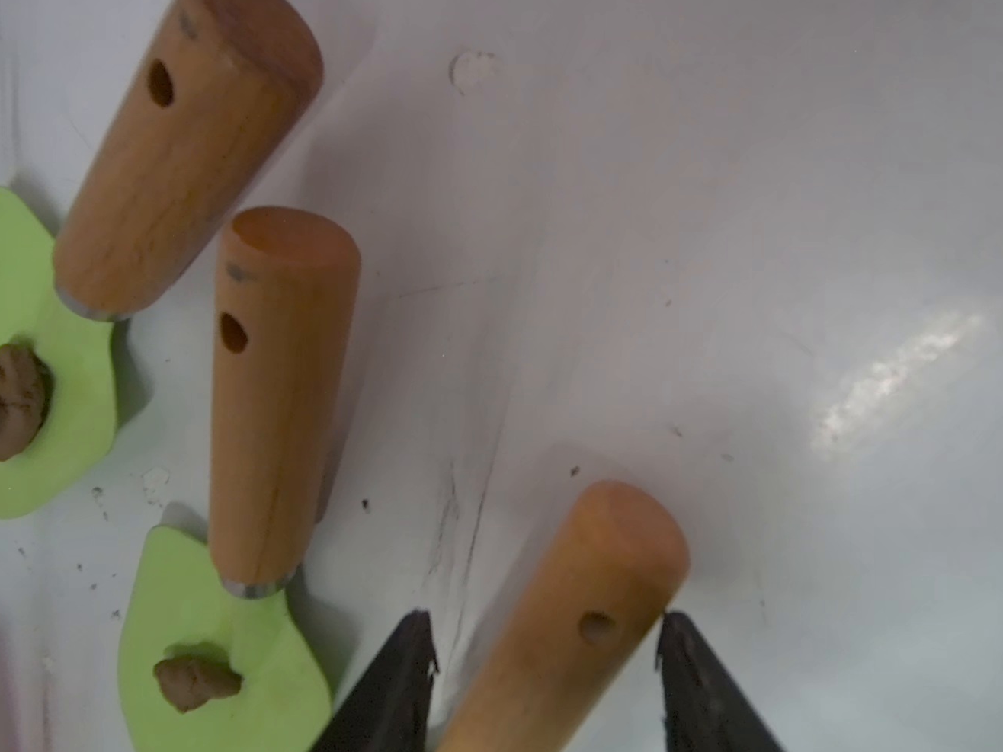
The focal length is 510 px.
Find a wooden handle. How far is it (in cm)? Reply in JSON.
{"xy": [600, 592], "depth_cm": 8.7}
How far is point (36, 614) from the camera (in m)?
0.169
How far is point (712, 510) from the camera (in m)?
0.106
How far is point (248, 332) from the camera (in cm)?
8.8
